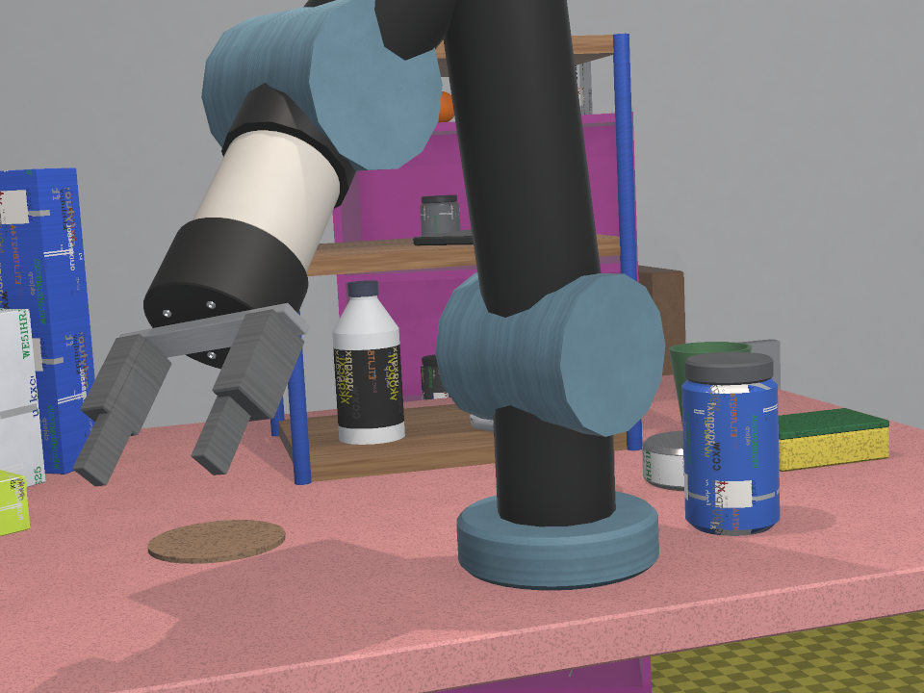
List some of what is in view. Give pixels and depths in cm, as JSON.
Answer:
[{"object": "coaster", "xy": [217, 541], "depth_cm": 97.6}, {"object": "bottle", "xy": [368, 370], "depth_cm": 122.9}]

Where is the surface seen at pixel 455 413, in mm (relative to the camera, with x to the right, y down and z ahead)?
(-7, 70, 1374)

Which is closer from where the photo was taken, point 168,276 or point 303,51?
point 168,276

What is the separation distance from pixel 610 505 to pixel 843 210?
12.705 ft

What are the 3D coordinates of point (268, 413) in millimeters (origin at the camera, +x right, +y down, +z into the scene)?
(-99, 34, 666)

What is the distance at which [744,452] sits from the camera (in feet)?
3.024

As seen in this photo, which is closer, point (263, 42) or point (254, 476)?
point (263, 42)

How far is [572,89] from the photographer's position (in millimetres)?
822

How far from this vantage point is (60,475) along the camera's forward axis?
1.244 meters

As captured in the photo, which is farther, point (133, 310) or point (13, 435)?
point (133, 310)

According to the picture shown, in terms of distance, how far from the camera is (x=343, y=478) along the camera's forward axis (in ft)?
3.850

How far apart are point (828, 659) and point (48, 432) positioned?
220.9 cm

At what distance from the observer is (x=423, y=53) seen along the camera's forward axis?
0.814 m

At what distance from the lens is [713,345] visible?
1.327m

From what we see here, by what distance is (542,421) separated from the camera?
848mm

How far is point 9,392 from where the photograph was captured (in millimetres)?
1182

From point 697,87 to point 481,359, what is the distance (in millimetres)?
3828

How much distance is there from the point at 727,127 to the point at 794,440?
354.2 cm
